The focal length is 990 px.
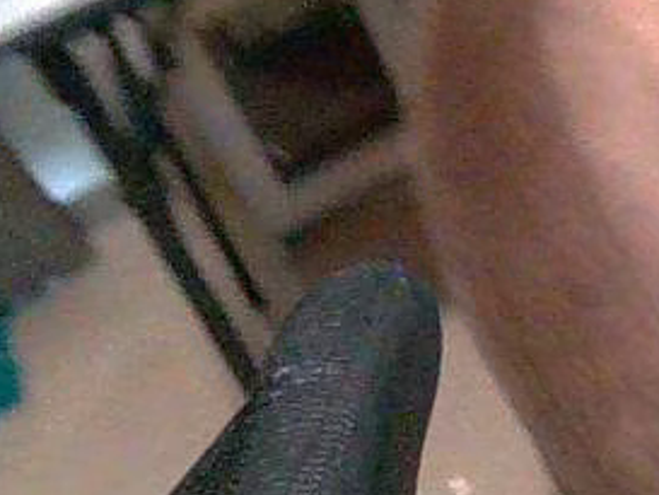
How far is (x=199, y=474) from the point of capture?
0.226 feet

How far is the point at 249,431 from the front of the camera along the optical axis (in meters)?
0.070

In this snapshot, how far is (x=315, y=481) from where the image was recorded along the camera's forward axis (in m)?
0.065

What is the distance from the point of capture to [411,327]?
0.084 metres

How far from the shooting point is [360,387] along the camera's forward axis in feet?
0.239

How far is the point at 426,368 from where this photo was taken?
0.285 feet

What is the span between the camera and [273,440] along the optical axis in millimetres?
68
